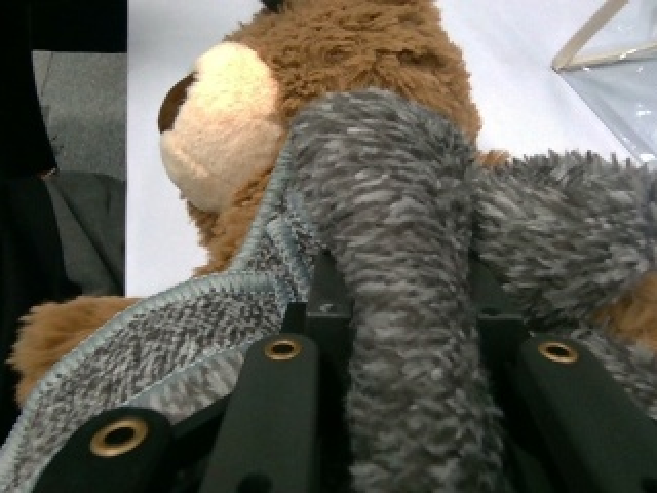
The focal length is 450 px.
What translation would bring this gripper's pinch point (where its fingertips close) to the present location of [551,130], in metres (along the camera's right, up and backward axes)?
(0.136, 0.085, -0.181)

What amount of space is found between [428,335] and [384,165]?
3.1 centimetres

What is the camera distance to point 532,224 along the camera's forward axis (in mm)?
85

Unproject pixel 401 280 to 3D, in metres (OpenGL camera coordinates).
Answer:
(0.012, -0.005, -0.070)

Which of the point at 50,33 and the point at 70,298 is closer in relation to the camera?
the point at 70,298

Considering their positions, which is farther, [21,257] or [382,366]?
[21,257]

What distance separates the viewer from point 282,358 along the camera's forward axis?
0.225ft

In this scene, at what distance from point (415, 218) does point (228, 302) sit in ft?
0.132

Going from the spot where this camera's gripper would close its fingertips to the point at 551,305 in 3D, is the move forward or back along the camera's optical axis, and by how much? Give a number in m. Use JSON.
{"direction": "back", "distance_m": 0.025}

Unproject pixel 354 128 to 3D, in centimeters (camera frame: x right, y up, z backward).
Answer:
(0.5, 2.2, -8.3)

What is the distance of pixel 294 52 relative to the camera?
0.162 metres

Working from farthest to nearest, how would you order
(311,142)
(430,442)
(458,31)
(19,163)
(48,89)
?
(48,89) → (19,163) → (458,31) → (311,142) → (430,442)

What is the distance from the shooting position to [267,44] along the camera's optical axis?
0.545 feet

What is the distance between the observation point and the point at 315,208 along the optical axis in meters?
0.084

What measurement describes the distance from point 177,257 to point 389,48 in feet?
0.479

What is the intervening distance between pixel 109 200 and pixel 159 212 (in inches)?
7.11

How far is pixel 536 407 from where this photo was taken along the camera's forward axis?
61mm

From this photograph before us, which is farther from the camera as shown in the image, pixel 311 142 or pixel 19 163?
pixel 19 163

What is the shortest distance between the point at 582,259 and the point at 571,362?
2.5 cm

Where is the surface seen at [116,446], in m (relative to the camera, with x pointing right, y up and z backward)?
(-0.026, -0.025, -0.056)

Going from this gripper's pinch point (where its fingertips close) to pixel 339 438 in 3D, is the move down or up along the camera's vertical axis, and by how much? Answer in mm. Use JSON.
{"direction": "down", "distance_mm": 23}

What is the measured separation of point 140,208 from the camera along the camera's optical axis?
254 millimetres

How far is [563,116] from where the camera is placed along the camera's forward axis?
30.2 cm

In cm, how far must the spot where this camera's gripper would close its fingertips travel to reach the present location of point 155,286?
14.9

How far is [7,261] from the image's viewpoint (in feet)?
0.989

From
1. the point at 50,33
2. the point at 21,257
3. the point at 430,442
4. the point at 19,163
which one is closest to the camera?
the point at 430,442

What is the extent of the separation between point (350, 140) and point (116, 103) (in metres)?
1.556
